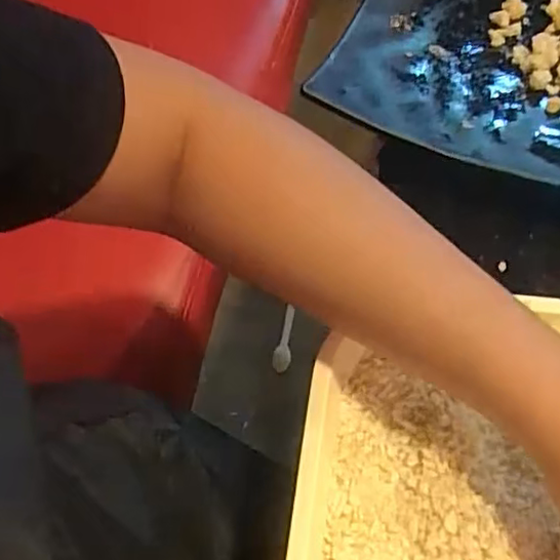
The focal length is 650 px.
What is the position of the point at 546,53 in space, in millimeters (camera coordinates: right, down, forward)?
(161, -137, 380)

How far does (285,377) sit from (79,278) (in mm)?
659

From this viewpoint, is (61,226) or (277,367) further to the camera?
(277,367)

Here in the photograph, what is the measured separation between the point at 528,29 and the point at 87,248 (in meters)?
0.361

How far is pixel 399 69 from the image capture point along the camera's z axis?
372mm

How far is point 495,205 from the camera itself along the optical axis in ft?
1.133

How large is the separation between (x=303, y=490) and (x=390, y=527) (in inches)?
1.52

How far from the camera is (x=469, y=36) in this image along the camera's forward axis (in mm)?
396

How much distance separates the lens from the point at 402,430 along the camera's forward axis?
292mm

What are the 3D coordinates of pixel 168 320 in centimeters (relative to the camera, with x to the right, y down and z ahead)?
(-9.2, 3.3, 55.5)

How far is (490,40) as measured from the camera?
39.5 centimetres

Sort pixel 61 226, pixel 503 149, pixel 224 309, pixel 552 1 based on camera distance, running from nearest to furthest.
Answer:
pixel 503 149, pixel 552 1, pixel 61 226, pixel 224 309

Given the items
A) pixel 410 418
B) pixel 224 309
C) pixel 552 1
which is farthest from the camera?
pixel 224 309

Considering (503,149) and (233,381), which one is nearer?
(503,149)

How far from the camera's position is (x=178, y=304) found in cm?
57.1

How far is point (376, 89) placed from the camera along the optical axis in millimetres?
357

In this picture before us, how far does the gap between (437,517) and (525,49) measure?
0.915ft

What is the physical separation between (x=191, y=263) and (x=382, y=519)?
0.320m

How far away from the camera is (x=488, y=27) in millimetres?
399

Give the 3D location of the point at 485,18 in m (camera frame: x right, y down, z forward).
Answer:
(0.132, -0.167, 0.403)

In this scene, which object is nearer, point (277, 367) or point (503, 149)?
point (503, 149)

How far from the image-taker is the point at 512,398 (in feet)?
0.764

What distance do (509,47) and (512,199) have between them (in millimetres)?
116
